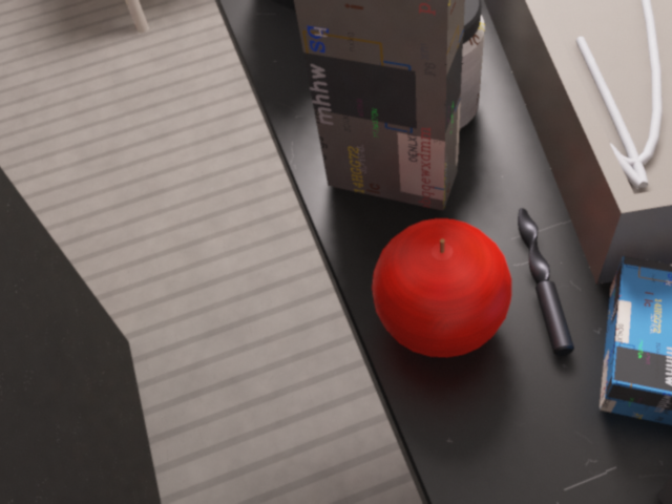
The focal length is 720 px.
Let me check the distance from pixel x=443, y=39 to pixel x=408, y=322. Measure in inches.
=> About 6.1 in apart.
Tell me how far into the scene pixel x=656, y=40 sits, measured from the camera. Measure in inches.
=> Looks like 22.5 in.
What's the camera depth reading for pixel x=396, y=28? Measure in inches.
=> It's about 15.5 in away.
What's the range from the camera to pixel x=163, y=231? Measure in inches.
=> The camera is 53.7 in from pixel x=163, y=231.
Camera-to-pixel x=469, y=124 range? Measure in inches.
=> 21.8 in or so.
Identify whichever of pixel x=353, y=362 and pixel x=408, y=322 lies farther from the camera.
=> Pixel x=353, y=362 is more distant.
Can you tell how far pixel x=443, y=39 is from the camera? Measure in inches.
=> 15.2 in, roughly.
How far do you reckon pixel x=396, y=28 is from pixel x=353, y=362? Measure in inches.
=> Looks like 32.6 in.
